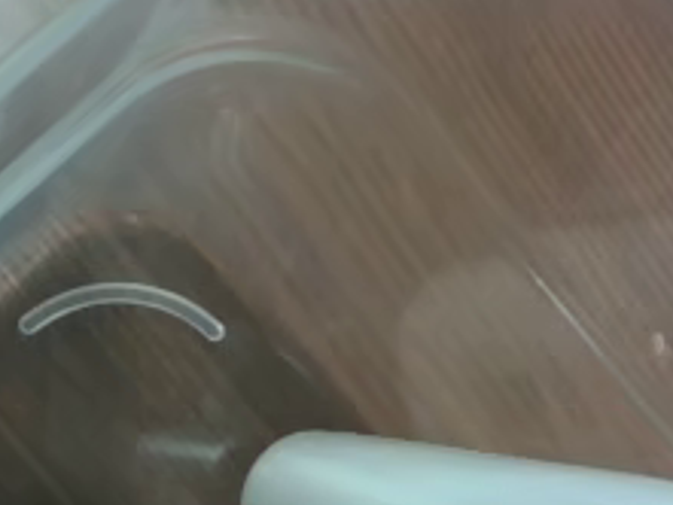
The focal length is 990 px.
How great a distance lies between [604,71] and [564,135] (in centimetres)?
1.4

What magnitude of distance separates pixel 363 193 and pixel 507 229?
0.087ft

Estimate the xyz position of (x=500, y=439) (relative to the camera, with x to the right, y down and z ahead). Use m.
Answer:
(0.027, 0.032, 0.173)

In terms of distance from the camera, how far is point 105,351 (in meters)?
0.148

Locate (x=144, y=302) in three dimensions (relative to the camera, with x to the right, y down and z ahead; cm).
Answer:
(-3.0, 0.8, 15.1)

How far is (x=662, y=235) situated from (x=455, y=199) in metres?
0.041

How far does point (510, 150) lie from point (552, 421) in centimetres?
4.7

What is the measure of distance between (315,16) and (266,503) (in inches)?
3.10

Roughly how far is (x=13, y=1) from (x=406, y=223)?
7.2 centimetres

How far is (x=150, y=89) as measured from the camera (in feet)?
0.510

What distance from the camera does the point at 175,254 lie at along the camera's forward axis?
0.505 ft

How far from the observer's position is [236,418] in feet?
0.508

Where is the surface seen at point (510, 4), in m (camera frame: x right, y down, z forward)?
(0.028, -0.041, 0.182)

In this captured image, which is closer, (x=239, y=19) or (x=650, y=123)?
(x=239, y=19)

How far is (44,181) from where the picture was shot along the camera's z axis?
0.483ft

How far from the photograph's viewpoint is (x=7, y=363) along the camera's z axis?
0.142 metres

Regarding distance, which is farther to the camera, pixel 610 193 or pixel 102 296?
pixel 610 193

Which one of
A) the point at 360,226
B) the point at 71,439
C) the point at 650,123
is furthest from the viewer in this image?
the point at 650,123

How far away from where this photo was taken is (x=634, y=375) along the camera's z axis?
18.4 centimetres

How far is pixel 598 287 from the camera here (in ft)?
0.601

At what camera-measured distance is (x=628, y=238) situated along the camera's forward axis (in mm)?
187

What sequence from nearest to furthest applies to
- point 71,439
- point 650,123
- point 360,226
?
point 71,439 → point 360,226 → point 650,123

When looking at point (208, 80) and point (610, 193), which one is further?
point (610, 193)
